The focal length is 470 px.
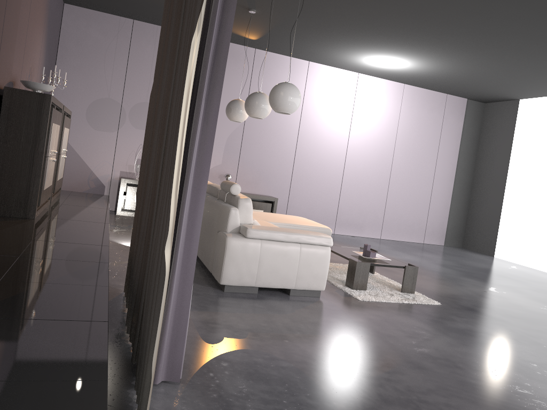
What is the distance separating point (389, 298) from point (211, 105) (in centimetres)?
296

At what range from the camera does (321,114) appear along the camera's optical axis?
849cm

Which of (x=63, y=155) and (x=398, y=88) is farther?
(x=398, y=88)

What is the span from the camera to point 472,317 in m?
4.13

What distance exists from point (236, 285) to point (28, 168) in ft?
6.66

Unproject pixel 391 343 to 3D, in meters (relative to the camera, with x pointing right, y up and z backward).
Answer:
(0.78, -1.07, -3.14)

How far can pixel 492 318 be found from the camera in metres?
4.21

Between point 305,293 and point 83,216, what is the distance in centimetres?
228

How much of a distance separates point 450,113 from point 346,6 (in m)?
4.84

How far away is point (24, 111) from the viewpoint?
3968 millimetres

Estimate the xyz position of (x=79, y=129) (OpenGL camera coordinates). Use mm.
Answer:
(-2957, 787, -7205)

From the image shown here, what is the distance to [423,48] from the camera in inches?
260

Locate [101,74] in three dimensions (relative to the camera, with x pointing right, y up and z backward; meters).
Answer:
(-2.64, 1.64, -7.25)

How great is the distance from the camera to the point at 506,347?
343cm

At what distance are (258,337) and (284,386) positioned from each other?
2.02 feet

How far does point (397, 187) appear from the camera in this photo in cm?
912

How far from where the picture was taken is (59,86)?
707cm

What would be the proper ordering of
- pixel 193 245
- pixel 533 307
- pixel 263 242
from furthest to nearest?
pixel 533 307 → pixel 263 242 → pixel 193 245

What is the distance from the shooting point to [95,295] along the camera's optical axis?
2.27 metres

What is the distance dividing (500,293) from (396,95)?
4.60 m

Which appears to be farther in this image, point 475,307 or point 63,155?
point 63,155

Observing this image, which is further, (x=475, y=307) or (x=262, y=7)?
(x=262, y=7)

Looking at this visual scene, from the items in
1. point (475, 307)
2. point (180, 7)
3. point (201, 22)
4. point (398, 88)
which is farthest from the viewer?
point (398, 88)
